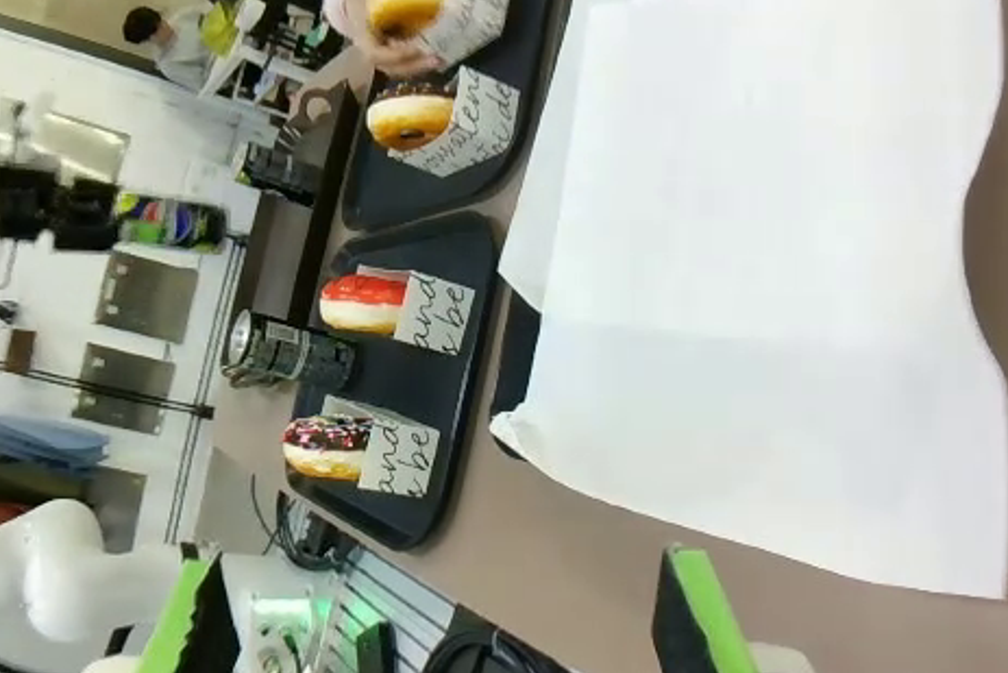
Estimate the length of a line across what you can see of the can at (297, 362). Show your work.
Actual span ~ 12.1 cm
Opposite edges: (227, 341), (348, 378)
Span in pixels = sqrt((348 - 227)**2 + (378 - 341)**2) = 127 px
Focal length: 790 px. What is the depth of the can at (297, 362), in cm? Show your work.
Depth = focal length * actual span / span in pixels = 790 * 12.1 / 127 = 75.3 cm
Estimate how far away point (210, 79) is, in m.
3.211
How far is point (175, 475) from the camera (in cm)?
391.1
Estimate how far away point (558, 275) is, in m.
0.455
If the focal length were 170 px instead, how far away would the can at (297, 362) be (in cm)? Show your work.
Depth = focal length * actual span / span in pixels = 170 * 12.1 / 127 = 16.2 cm
